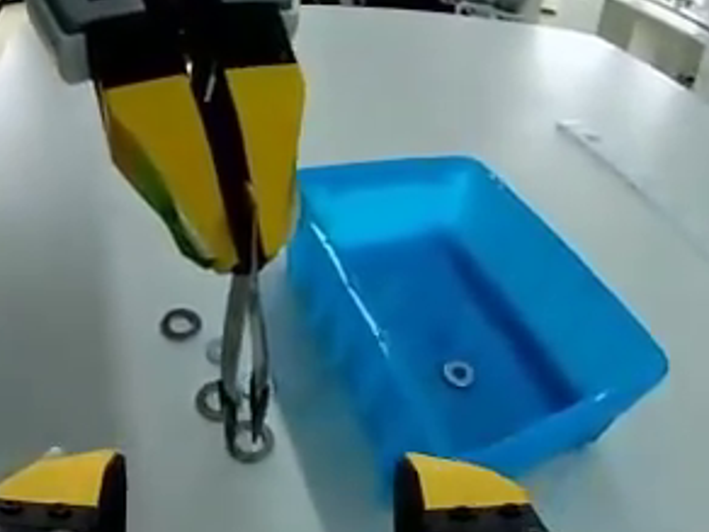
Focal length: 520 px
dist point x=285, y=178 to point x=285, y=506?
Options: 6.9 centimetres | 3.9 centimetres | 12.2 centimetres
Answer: 12.2 centimetres
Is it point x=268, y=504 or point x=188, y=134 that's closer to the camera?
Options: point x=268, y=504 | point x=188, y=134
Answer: point x=188, y=134
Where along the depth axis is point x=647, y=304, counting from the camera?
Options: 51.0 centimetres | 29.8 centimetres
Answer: 29.8 centimetres
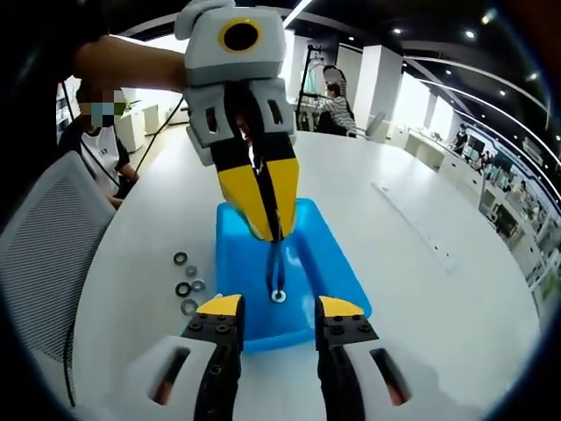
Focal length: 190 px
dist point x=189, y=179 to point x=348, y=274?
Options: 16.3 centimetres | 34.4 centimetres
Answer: 34.4 centimetres
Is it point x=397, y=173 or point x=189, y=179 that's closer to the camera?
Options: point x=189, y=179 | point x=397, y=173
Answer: point x=189, y=179
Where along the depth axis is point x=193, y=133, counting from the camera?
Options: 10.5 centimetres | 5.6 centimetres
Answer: 10.5 centimetres
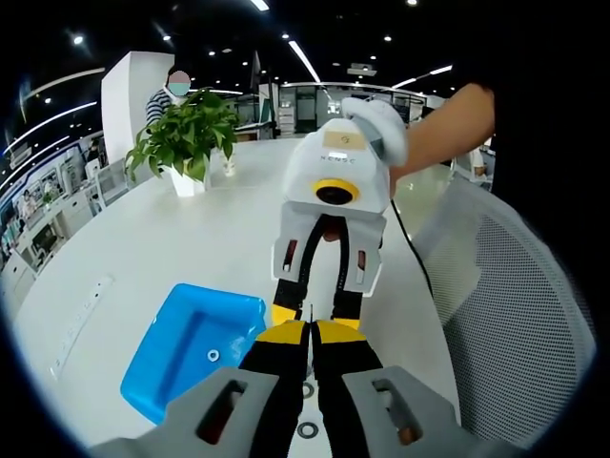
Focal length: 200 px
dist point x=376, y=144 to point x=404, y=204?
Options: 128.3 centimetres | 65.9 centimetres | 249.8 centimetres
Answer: 249.8 centimetres
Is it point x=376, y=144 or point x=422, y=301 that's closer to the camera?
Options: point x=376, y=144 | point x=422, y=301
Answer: point x=376, y=144
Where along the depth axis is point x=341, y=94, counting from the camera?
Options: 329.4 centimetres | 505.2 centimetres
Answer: 505.2 centimetres
